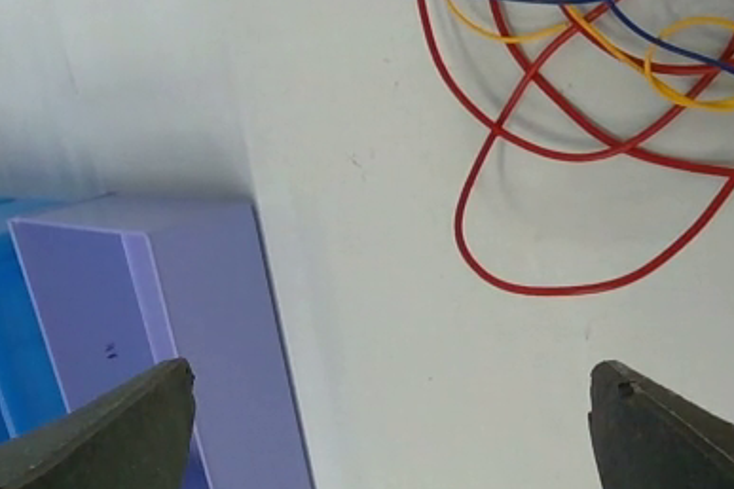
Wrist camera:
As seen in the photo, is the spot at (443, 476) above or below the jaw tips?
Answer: below
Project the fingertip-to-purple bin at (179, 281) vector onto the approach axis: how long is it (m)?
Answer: 0.170 metres
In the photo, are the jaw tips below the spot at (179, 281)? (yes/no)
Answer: yes
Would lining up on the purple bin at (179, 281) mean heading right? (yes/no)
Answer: no
